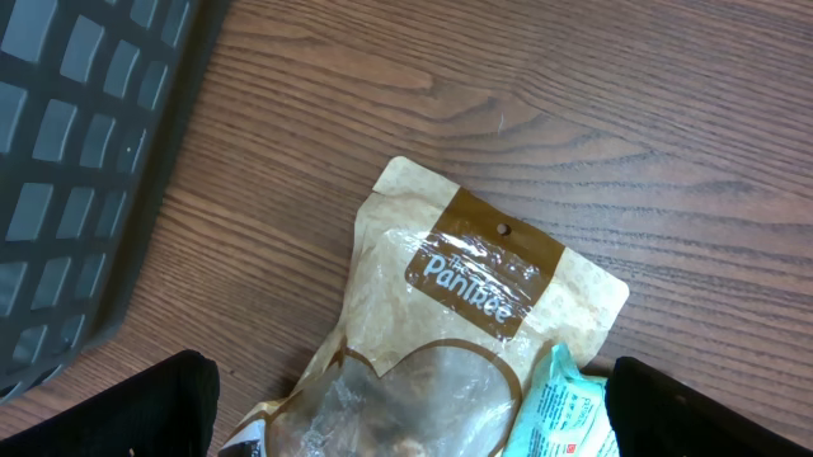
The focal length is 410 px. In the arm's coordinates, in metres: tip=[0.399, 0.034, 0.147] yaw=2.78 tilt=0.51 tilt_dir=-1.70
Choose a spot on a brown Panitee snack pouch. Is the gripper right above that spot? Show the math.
Brown Panitee snack pouch: at (473, 292)
Going straight down, the gripper lands at: (436, 302)
Gap right in the picture ~ 0.019 m
Gap up in the picture ~ 0.005 m
Picture right, in the arm's axes = (cos(yaw), sin(yaw)) = (cos(2.78), sin(2.78)) = (-0.935, 0.354)
Picture up, in the arm's axes = (-sin(yaw), cos(yaw)) = (-0.354, -0.935)
Move = gap right * picture right + gap up * picture up = 0.019 * (-0.935, 0.354) + 0.005 * (-0.354, -0.935) = (-0.020, 0.002) m
Goal = tip + move = (0.399, 0.034) + (-0.020, 0.002) = (0.379, 0.036) m
Distance to move = sqrt((-0.020)**2 + 0.002**2) = 0.02010 m
Lined up (within 0.02 m)? 0.02010 >= 0.02, so no
